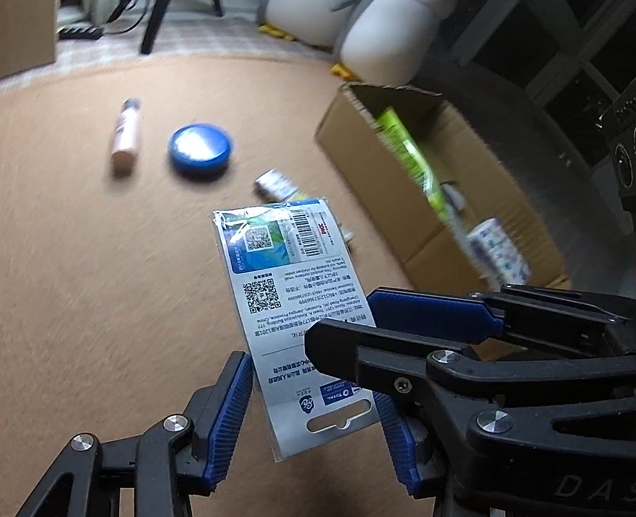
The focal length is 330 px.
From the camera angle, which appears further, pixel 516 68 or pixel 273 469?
pixel 516 68

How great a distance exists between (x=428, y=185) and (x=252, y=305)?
8.03 inches

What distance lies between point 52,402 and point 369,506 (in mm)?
207

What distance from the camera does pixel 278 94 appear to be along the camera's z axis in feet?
1.134

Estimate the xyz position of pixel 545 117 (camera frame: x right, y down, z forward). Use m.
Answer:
(1.107, -0.700, 1.211)

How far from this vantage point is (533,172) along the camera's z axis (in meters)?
0.620

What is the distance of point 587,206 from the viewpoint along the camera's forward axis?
0.782 m

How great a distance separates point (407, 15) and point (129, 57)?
1.163 ft

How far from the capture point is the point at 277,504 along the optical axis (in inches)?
5.97

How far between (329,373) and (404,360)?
3.0 centimetres

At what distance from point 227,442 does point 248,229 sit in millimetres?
84

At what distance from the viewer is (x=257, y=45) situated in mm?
406

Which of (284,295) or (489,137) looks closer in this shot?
(284,295)

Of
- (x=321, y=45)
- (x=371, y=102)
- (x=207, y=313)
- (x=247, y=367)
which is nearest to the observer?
(x=247, y=367)

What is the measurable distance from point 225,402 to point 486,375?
72 millimetres

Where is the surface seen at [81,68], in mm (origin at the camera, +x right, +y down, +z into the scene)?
(-273, -227, 261)

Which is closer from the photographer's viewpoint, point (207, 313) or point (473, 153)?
point (207, 313)

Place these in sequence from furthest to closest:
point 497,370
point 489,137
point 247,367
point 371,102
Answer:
point 489,137 > point 371,102 > point 247,367 > point 497,370

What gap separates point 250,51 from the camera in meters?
0.389

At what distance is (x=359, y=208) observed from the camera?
29.7 cm

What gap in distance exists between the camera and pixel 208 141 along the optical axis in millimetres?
249

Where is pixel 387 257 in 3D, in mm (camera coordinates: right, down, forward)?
(60, -1, 280)

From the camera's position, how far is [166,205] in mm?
222
